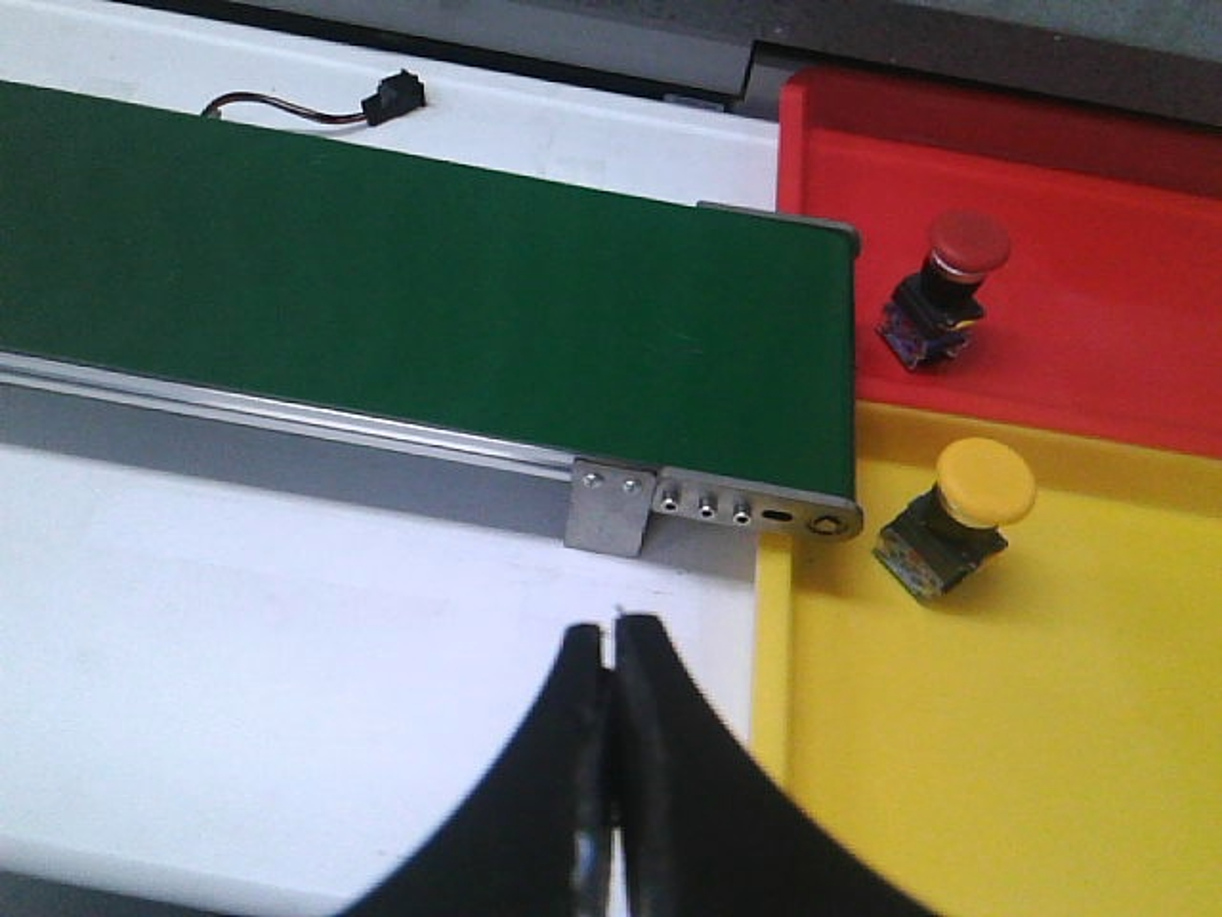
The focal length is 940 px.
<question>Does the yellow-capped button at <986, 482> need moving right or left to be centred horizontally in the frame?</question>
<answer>left</answer>
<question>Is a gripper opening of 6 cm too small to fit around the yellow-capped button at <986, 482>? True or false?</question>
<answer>false</answer>
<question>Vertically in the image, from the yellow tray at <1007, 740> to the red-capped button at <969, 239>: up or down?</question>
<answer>up</answer>
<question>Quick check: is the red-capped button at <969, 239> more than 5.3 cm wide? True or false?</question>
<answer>false</answer>
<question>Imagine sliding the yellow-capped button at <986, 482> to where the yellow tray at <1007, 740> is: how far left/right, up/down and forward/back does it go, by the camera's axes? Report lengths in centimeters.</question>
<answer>1.6 cm to the right, 10.4 cm down, 2.1 cm forward</answer>
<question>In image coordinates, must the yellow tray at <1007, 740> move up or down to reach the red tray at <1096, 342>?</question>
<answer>up</answer>
